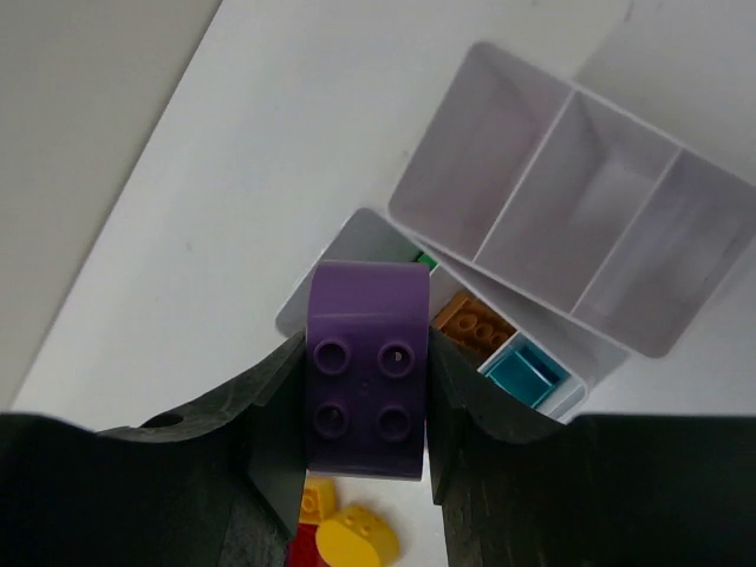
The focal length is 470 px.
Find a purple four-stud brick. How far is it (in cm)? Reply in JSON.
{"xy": [367, 378], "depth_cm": 12.2}
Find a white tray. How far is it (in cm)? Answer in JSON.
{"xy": [455, 155], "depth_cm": 25.5}
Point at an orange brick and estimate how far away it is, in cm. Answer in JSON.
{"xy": [473, 325], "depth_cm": 29.9}
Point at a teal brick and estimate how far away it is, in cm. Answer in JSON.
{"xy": [526, 372], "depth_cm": 27.0}
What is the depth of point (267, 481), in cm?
8.6
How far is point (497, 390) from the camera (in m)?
0.095
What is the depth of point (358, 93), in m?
0.404
